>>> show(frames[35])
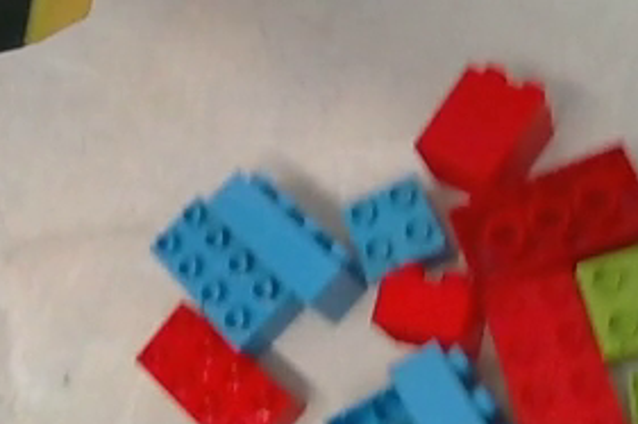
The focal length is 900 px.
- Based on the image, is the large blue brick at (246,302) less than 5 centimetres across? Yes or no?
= yes
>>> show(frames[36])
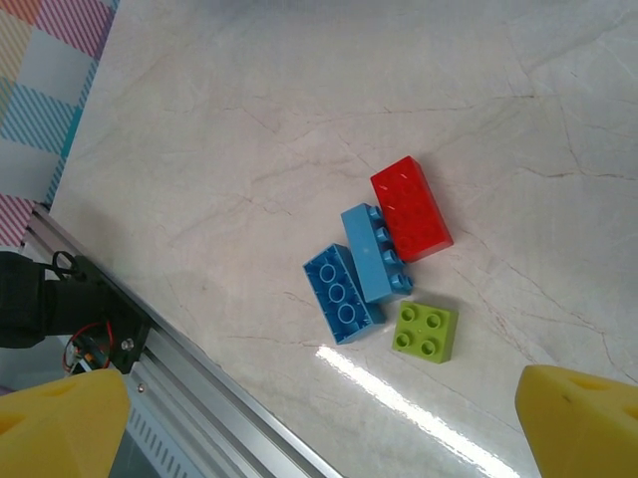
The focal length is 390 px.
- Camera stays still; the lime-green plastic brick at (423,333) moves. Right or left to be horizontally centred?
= left
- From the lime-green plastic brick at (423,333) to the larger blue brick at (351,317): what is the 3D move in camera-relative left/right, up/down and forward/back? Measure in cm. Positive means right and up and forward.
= -4.1, 0.2, 3.5
